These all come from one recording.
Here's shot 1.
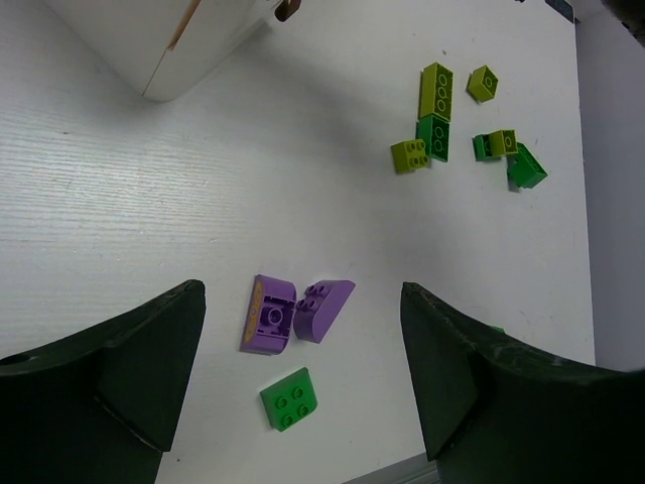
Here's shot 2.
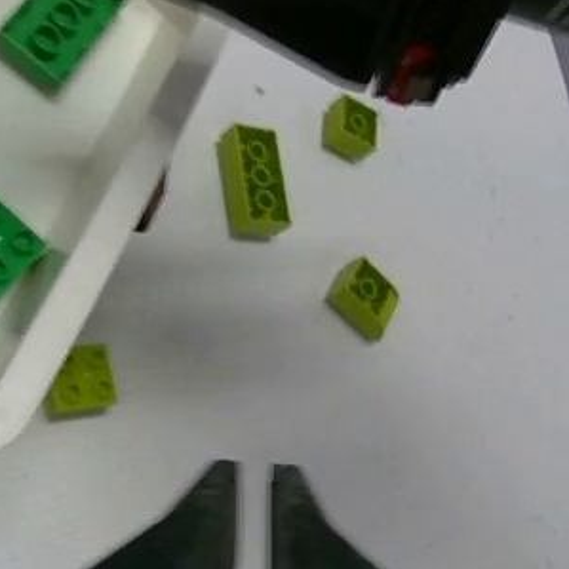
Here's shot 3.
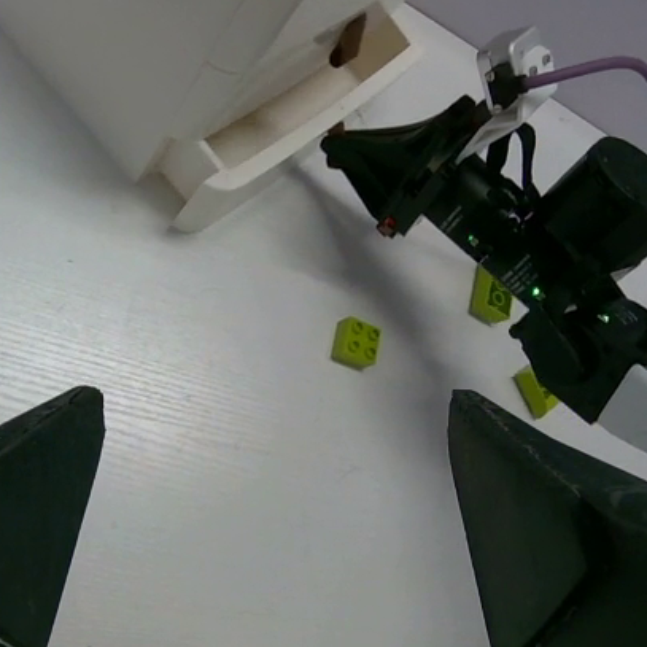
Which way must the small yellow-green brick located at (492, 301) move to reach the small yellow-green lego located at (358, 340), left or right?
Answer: left
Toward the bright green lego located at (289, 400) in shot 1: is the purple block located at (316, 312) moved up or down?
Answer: down
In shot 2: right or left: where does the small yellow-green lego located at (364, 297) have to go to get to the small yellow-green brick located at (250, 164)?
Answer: left
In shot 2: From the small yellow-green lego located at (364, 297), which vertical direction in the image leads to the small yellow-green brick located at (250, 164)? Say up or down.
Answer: up
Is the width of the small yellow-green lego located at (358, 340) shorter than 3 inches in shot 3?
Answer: yes
